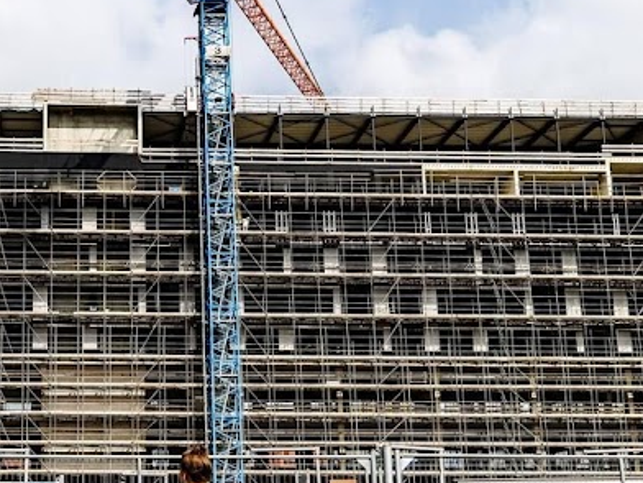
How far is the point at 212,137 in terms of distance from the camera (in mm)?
56196

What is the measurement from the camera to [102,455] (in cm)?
1540

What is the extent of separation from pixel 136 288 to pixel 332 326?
8105 mm

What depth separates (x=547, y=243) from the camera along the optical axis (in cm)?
5780

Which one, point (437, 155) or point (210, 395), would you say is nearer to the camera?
point (210, 395)

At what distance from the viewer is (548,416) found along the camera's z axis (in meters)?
54.4

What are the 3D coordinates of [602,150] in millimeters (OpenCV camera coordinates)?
(12149, -3964, 60841)

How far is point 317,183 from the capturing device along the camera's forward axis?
57.3 m

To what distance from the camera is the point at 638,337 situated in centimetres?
5773

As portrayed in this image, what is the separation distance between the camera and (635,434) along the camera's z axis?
56.4 m

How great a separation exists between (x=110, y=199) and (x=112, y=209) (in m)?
0.49

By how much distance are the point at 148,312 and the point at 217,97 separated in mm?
10312

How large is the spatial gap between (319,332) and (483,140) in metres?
13.9

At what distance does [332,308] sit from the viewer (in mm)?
55006

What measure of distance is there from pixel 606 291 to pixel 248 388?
16.3m

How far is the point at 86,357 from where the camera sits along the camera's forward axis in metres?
50.8

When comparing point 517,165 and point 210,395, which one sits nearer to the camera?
point 210,395

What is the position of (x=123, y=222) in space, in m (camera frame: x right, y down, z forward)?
(-8.16, -0.79, 54.58)

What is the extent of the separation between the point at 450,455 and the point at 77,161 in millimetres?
45594

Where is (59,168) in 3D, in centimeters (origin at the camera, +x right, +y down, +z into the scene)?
(-1104, -311, 5553)
